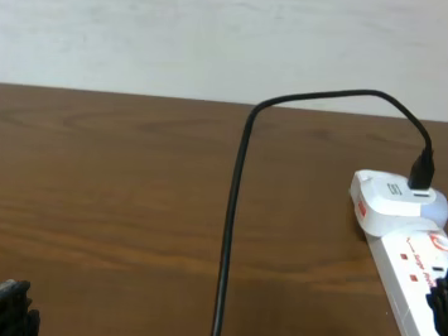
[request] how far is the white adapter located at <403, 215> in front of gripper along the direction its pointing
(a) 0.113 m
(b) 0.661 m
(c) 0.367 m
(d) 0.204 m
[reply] d
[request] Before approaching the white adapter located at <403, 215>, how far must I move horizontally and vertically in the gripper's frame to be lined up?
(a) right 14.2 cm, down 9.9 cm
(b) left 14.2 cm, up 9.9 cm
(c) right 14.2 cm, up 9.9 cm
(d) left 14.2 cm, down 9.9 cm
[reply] a
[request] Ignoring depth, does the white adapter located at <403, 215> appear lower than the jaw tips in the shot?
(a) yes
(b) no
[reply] b
